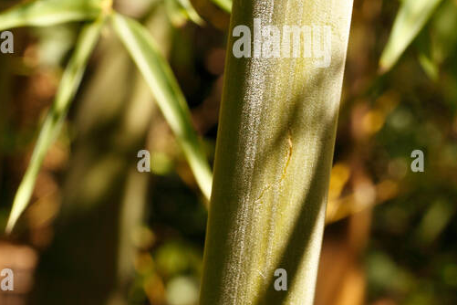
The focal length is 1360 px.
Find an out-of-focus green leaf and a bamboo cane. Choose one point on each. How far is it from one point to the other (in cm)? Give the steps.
Out-of-focus green leaf: at (55, 115), depth: about 59.4 cm
Bamboo cane: at (275, 112), depth: about 48.6 cm
Gap in the image plane: about 9.7 cm
Depth gap = 59.4 - 48.6 = 10.8 cm
Distance = sqrt(gap in the image plane^2 + depth gap^2) = sqrt(9.7^2 + 10.8^2) = 14.5 cm
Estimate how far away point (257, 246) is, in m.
0.495
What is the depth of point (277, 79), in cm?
48.3
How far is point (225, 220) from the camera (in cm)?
49.8
